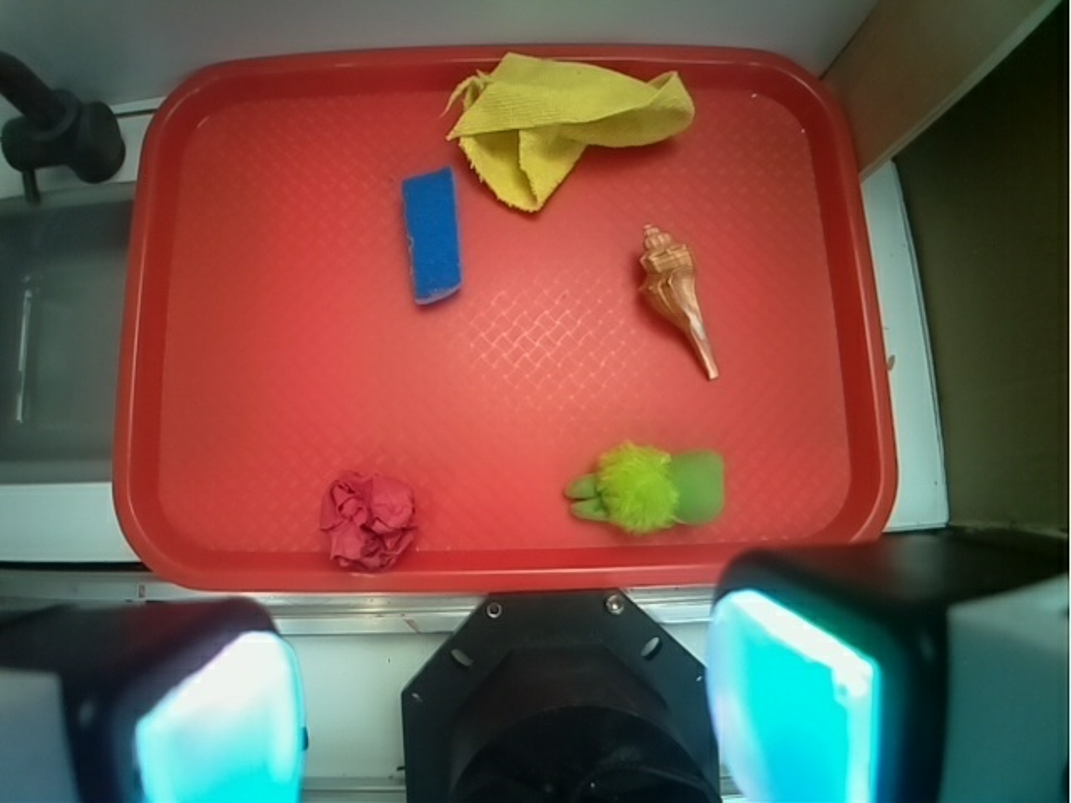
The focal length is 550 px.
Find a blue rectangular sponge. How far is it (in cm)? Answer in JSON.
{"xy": [432, 236], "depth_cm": 28.4}
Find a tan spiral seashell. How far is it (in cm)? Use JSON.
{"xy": [676, 298], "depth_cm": 27.8}
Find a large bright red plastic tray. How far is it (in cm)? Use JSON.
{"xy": [251, 101], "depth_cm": 31.0}
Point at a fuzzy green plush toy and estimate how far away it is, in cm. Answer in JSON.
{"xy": [650, 487], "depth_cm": 25.7}
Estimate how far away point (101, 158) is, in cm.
29.6
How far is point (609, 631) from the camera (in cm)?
26.5
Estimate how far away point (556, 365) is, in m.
0.295
